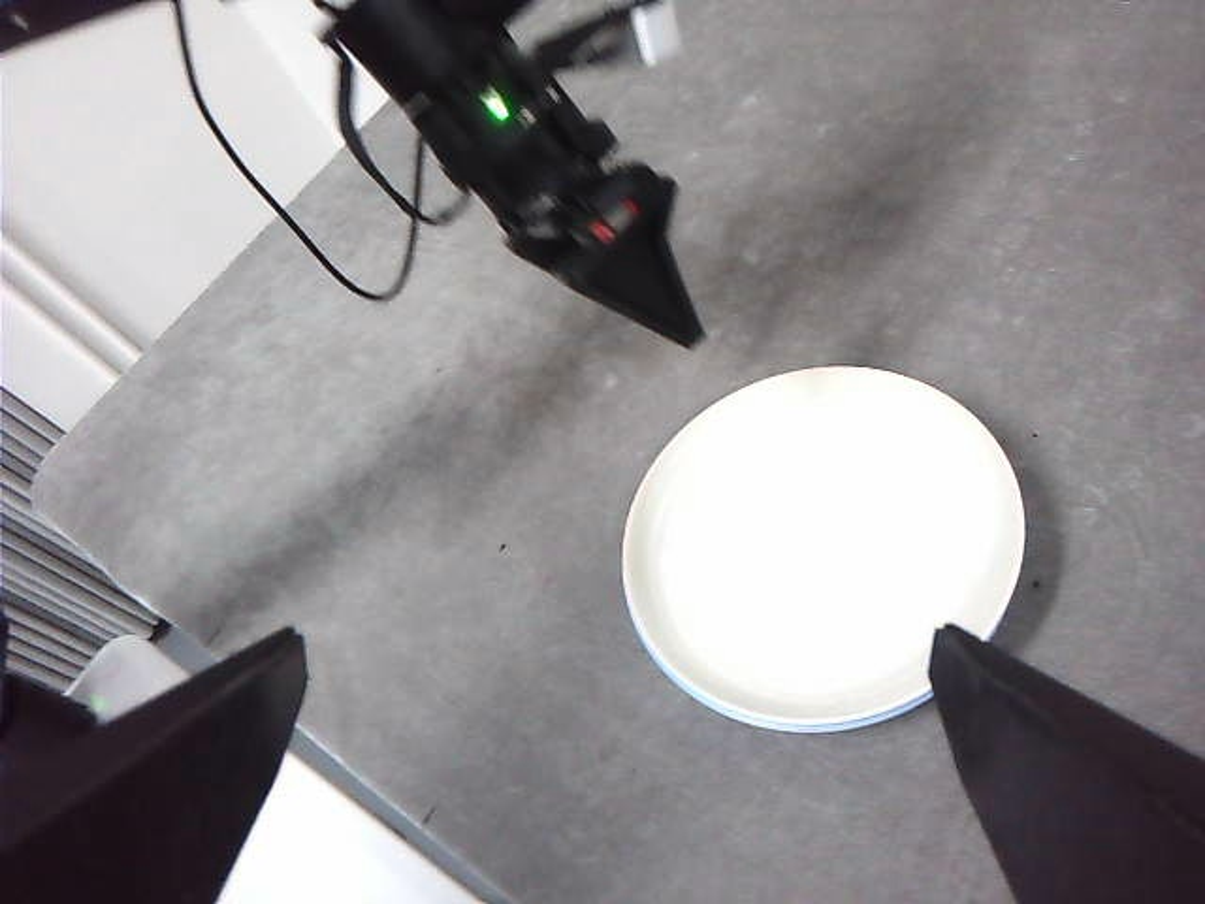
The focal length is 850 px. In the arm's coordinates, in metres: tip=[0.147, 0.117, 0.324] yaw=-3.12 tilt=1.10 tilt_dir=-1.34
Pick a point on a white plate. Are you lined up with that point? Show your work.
White plate: at (827, 537)
Going straight down, the gripper lands: below the picture
Gap right in the picture ≈ 0.006 m
Gap up in the picture ≈ 0.195 m
Picture right, in the arm's axes = (cos(yaw), sin(yaw)) = (cos(-3.12), sin(-3.12)) = (-1.000, -0.022)
Picture up, in the arm's axes = (-sin(yaw), cos(yaw)) = (0.022, -1.000)
Move = gap right × picture right + gap up × picture up = 0.006 × (-1.000, -0.022) + 0.195 × (0.022, -1.000) = (-0.002, -0.195) m
New position = tip + move = (0.147, 0.117) + (-0.002, -0.195) = (0.145, -0.078) m
Length of the move = √((-0.002)² + (-0.195)²) = 0.195 m
Lined up (within 0.02 m)? 0.195 ≥ 0.02, so no
